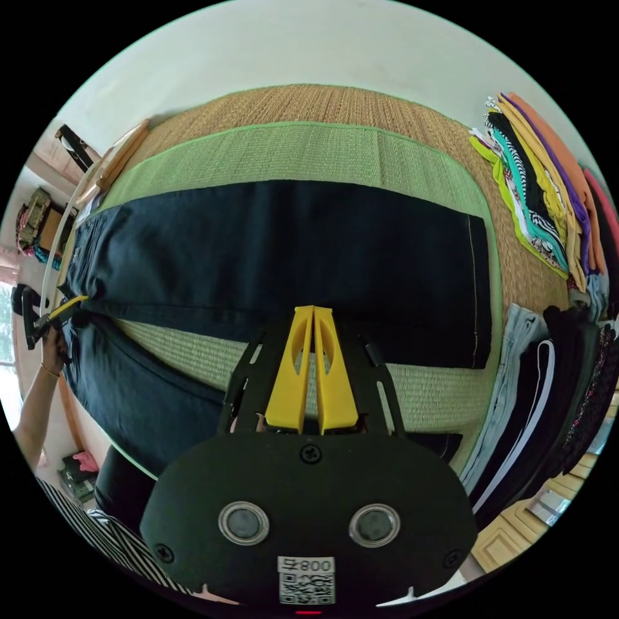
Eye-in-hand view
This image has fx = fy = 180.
[request] Of point <444, 362> and point <280, 167>, which has the smaller depth?
[reply] point <444, 362>
[request] Point <309, 176> is less than 0.4m from camera, true?
[reply] yes
[request] Estimate the camera's range to point <288, 210>.
[reply] 0.214m
[request] Point <276, 274> is how far from the camera?
[reply] 0.211m
[request] I need the actual distance from point <171, 197> to point <280, 167>, not the on-screen one.
[reply] 0.208m
[request] What's the distance from my viewpoint to point <171, 197>?
[reply] 0.227m
[request] For this image, determine the depth of point <424, 409>.
[reply] 0.195m
